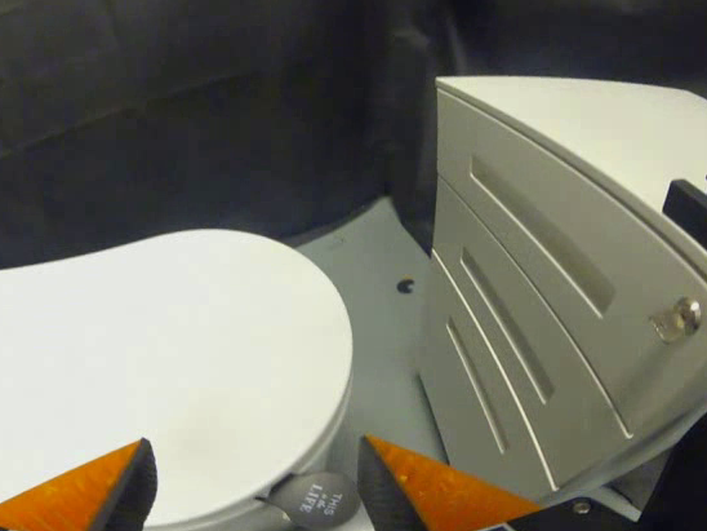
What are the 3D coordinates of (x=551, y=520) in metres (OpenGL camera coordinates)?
(0.053, -0.069, -0.077)

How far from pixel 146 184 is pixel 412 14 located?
2.775 feet

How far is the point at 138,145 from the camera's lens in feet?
2.832

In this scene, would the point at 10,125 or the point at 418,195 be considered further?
the point at 418,195

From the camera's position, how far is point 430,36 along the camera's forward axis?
0.915 meters

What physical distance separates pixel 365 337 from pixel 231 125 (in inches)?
25.44

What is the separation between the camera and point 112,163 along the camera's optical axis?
2.813 ft

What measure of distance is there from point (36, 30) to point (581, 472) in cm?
117.0

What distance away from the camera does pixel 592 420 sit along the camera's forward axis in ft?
0.734

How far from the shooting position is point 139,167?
89.8 centimetres

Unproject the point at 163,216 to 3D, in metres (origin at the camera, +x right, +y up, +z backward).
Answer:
(-0.487, 0.149, -1.009)

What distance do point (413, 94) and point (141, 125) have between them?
69.6 centimetres

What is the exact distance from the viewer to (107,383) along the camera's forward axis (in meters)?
0.260

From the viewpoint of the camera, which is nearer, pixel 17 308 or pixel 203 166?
pixel 17 308

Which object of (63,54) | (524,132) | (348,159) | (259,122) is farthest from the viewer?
(348,159)

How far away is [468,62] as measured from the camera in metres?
0.878

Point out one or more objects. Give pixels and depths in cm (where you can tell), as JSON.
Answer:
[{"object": "small round tag", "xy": [318, 499]}, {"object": "toilet lid", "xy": [147, 370]}, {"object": "grey cabinet", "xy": [586, 279], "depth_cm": 23.2}]

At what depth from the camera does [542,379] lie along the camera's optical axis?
0.296 metres
